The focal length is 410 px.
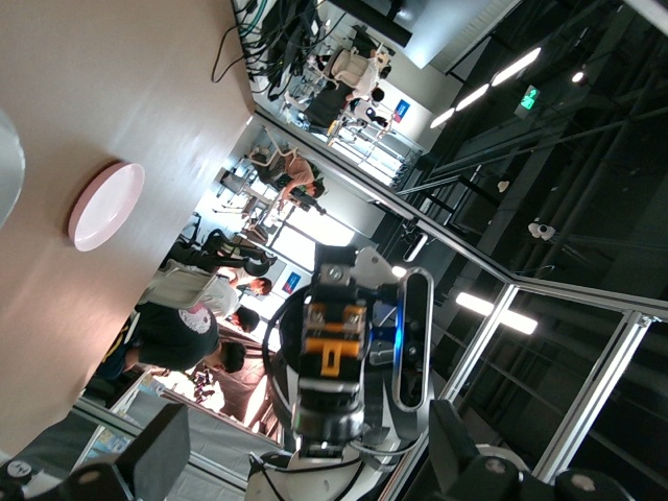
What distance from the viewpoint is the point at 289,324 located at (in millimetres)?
304

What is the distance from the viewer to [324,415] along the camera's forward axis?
191 mm

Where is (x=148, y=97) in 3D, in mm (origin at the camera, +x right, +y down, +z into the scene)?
(-322, -269, 685)

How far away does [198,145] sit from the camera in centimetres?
109.4

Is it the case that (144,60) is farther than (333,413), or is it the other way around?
(144,60)

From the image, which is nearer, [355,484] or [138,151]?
[355,484]

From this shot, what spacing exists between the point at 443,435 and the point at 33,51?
51.7cm

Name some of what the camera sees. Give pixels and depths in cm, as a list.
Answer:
- pink plate (105, 205): 73.8 cm

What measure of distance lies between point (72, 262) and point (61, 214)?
0.546ft

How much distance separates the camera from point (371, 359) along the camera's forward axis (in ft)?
1.21

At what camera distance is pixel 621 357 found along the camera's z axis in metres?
0.95

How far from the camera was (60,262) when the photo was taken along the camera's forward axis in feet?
2.35

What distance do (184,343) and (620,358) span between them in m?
2.01

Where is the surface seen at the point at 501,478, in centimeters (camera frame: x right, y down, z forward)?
(4.0, 5.5, 9.9)

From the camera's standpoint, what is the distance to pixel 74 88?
0.50 meters

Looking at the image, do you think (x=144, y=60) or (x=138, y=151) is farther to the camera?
(x=138, y=151)

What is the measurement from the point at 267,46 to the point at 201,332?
1.68 m

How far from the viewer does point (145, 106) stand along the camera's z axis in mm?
692
